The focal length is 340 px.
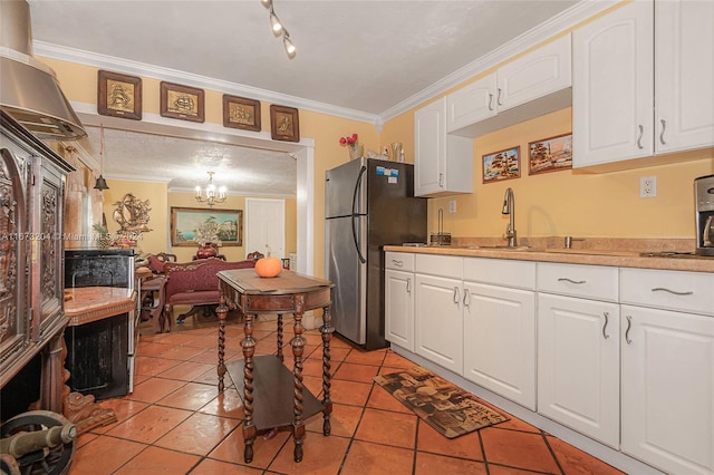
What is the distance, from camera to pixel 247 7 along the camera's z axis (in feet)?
6.99

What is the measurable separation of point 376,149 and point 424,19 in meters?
1.93

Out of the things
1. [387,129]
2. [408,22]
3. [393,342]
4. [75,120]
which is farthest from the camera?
[387,129]

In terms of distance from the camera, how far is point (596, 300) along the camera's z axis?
1506 millimetres

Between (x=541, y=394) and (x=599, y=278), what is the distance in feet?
2.20

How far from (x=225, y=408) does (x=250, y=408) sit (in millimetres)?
609

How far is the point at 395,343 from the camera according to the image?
2922 millimetres

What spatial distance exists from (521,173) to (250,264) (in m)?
3.30

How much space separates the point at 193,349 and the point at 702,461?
131 inches

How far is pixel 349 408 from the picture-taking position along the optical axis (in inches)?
79.5

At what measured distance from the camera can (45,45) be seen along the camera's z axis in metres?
2.52

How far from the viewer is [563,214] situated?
2.26 metres

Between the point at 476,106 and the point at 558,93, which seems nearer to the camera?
the point at 558,93

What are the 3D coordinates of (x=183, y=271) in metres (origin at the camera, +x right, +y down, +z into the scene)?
(-2.03, 0.40, 3.94)

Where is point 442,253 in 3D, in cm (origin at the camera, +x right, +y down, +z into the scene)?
(60, 11, 237)

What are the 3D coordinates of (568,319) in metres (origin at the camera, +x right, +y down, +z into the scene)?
(1.01, 0.39, 1.61)

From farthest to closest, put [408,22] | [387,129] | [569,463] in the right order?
[387,129]
[408,22]
[569,463]

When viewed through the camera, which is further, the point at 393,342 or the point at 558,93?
the point at 393,342

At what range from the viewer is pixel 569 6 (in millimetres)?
2133

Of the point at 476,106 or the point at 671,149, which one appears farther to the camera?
the point at 476,106

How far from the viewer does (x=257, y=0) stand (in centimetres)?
208

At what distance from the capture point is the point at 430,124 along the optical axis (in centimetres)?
297

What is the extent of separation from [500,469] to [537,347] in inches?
23.6
